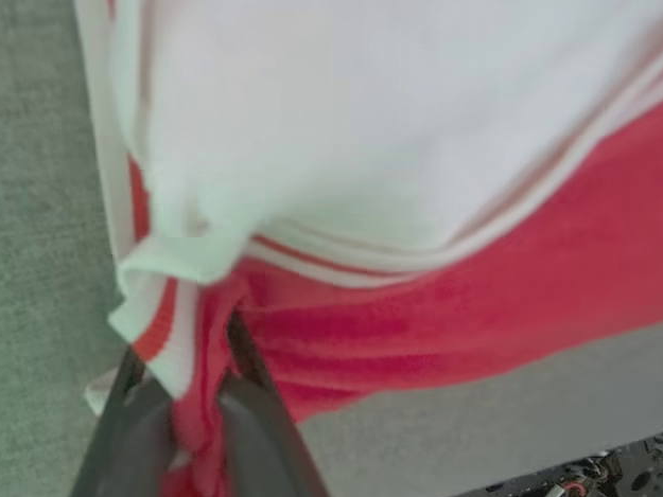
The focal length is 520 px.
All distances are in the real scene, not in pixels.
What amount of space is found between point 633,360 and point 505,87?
100 mm

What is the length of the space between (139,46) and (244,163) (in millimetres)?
22

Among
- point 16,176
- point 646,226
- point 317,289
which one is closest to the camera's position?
point 16,176

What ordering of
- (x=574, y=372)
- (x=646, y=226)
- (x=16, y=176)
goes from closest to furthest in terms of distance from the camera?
(x=16, y=176) → (x=646, y=226) → (x=574, y=372)

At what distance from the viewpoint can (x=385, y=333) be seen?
10.5 centimetres

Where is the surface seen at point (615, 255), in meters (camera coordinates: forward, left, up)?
(0.119, -0.054, -0.001)

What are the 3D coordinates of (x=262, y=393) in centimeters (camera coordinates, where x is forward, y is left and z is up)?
(7.6, 1.0, -2.1)

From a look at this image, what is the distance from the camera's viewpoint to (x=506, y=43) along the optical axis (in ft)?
0.278

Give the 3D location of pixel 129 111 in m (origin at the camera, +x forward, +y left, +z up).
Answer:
(0.066, 0.027, 0.019)

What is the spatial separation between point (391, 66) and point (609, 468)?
651mm

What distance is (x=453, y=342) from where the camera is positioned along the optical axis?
0.370 feet

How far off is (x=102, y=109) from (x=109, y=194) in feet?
0.043

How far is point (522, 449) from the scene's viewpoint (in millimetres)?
160

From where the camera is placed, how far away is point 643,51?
96mm

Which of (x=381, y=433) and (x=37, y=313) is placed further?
(x=381, y=433)

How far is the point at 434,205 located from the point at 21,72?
6.7cm

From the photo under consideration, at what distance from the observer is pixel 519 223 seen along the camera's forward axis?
103 mm

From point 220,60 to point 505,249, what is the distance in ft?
0.215

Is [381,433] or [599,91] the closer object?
[599,91]

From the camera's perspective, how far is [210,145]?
71 mm

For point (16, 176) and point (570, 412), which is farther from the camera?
point (570, 412)

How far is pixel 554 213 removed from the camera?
0.107 meters

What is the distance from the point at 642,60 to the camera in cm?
9.7
